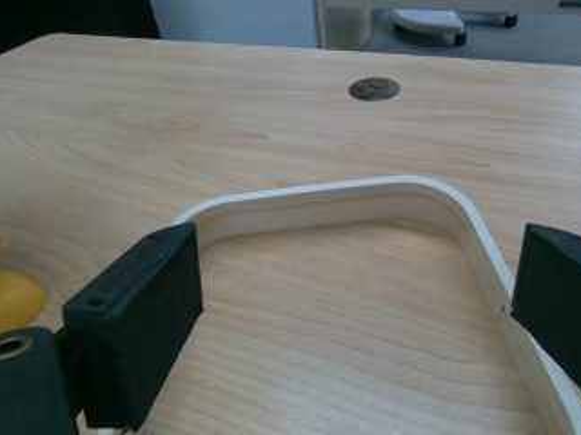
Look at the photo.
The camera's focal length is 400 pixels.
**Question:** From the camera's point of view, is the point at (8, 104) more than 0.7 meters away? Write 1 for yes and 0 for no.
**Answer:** 0

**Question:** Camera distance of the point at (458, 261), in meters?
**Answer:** 0.216

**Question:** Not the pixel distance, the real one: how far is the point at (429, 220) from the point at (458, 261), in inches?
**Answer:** 1.3

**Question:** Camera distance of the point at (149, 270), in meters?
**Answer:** 0.077

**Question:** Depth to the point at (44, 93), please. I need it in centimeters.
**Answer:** 47.2

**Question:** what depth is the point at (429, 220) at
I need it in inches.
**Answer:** 9.4

